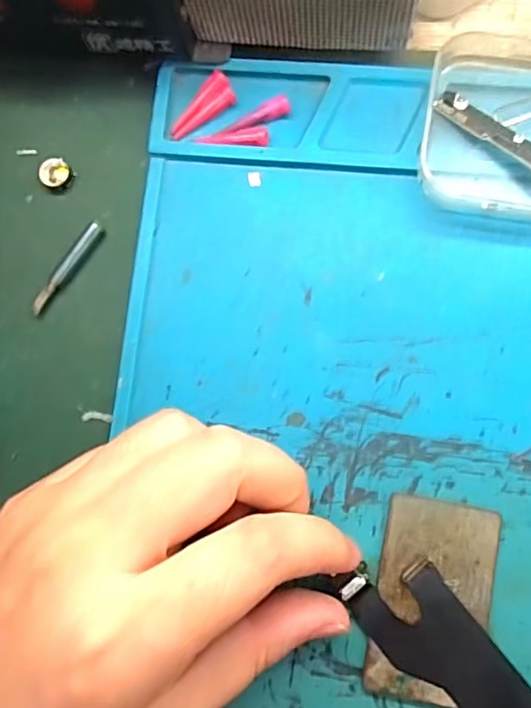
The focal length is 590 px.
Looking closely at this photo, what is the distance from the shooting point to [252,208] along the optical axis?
21.8 centimetres

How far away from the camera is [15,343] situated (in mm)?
225

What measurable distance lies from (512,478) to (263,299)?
10.6cm

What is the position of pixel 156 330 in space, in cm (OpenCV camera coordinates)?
(-3.9, -0.9, 21.7)

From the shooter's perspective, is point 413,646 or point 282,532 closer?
point 282,532

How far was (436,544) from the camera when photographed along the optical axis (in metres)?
0.193

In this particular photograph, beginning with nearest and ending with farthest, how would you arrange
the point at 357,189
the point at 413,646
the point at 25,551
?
1. the point at 25,551
2. the point at 413,646
3. the point at 357,189

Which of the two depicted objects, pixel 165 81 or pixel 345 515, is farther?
pixel 165 81

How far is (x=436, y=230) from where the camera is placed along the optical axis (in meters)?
0.208

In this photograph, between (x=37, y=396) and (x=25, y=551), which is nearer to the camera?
(x=25, y=551)

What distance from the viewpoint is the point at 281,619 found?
0.182m

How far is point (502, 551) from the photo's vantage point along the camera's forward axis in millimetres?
192

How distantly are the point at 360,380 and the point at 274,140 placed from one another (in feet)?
0.311

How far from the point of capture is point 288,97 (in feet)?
0.715

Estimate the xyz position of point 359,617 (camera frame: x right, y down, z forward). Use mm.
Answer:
(31, 85, 196)

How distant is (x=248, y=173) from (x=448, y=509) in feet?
0.456

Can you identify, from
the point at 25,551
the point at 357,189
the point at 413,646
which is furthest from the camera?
the point at 357,189

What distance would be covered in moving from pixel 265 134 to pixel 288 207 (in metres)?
0.029

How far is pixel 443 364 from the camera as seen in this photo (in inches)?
7.98

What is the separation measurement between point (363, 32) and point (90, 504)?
7.16 inches

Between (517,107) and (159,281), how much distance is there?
14.6cm

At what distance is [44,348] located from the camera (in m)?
0.225

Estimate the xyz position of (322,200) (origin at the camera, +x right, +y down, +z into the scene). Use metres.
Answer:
(0.022, -0.057, 0.215)
